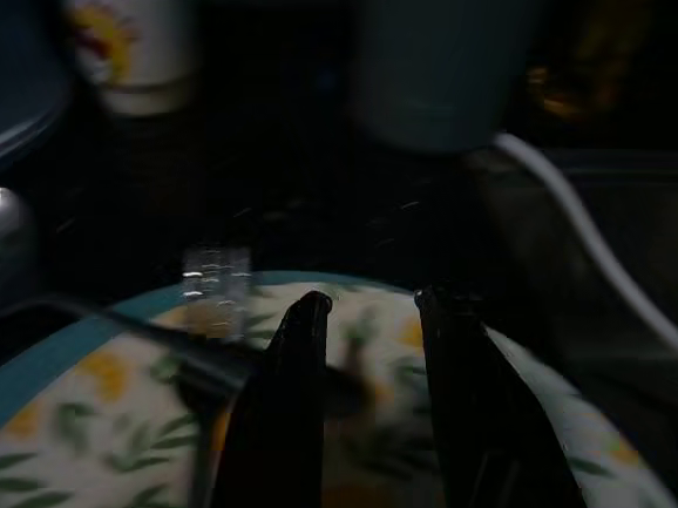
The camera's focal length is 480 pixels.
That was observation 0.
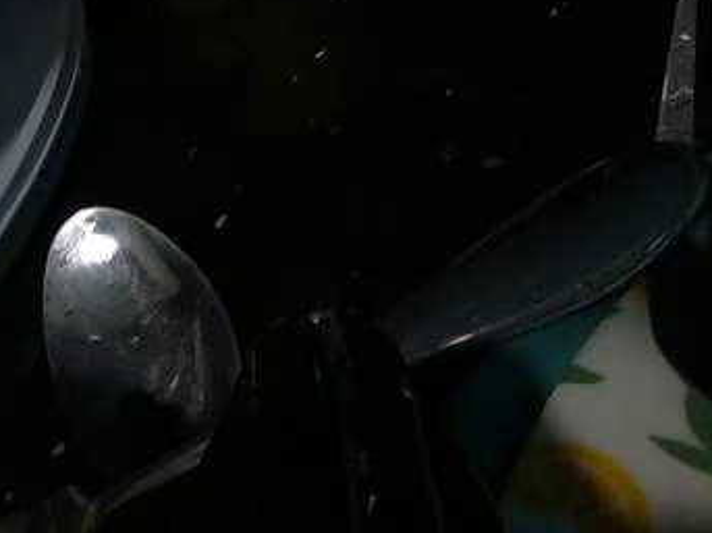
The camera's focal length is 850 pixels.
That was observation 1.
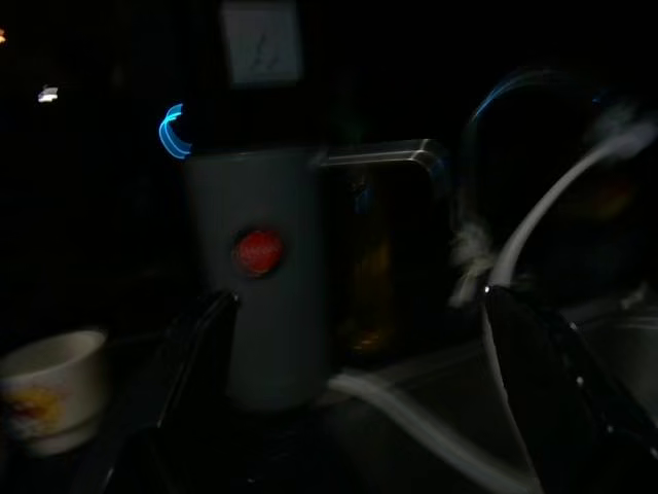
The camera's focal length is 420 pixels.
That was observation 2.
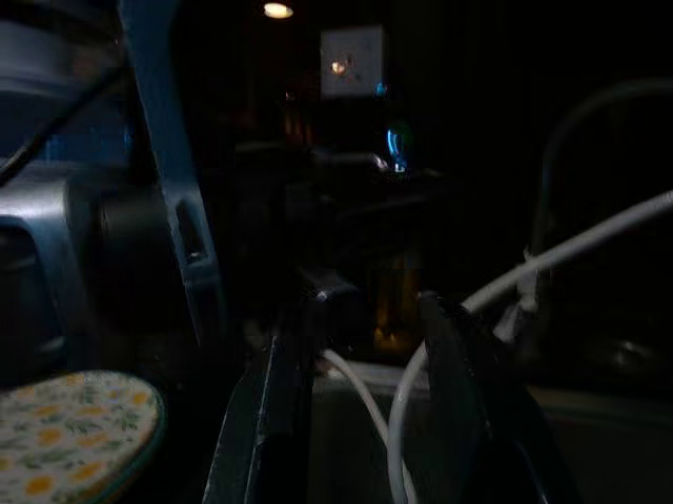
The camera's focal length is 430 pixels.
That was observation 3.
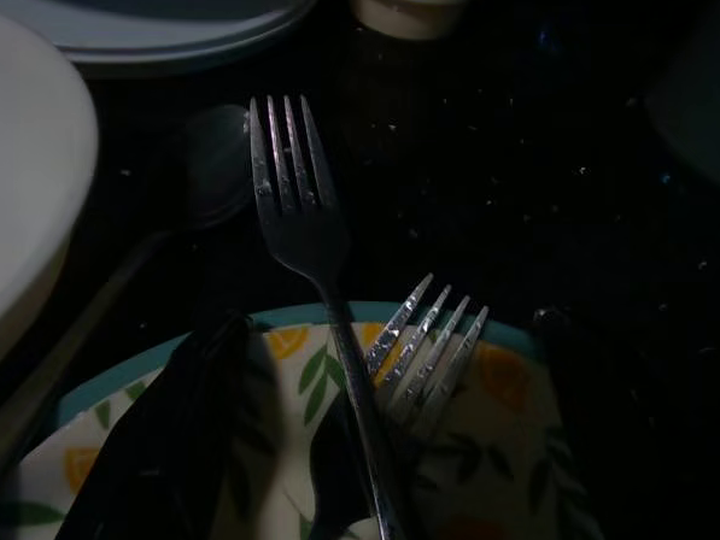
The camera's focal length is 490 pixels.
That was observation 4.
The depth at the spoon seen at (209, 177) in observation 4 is 15.6 centimetres.
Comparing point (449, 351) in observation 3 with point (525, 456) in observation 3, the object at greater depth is point (449, 351) in observation 3.
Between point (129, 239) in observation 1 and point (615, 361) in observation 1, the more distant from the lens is point (129, 239) in observation 1.
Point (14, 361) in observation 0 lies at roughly 14.8 centimetres from the camera.
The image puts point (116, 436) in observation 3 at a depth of 29.4 centimetres.
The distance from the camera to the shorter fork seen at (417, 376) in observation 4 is 11.7 centimetres.
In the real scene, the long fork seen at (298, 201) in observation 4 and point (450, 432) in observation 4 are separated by 7.9 centimetres, point to point.
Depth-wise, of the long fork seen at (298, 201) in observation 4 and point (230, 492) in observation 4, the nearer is point (230, 492) in observation 4.
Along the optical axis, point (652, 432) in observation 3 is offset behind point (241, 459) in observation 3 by 36.0 centimetres.
